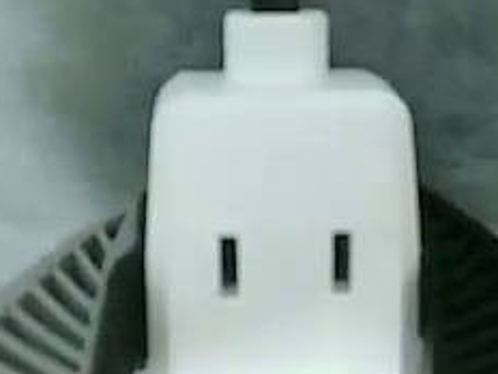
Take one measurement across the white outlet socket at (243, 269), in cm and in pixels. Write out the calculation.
True size ≈ 2.7 cm
Edge pixels: (147, 269), (419, 269)
Apparent size = 419 − 147 = 272 px
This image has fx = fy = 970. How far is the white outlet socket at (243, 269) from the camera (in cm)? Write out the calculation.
Distance from the camera = focal length × true size / apparent size = 970 × 2.7 / 272 = 9.6 cm
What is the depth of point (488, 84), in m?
0.109
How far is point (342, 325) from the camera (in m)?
0.097
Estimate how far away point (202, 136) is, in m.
0.095
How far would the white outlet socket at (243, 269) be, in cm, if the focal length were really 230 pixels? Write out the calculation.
Distance from the camera = focal length × true size / apparent size = 230 × 2.7 / 272 = 2.3 cm
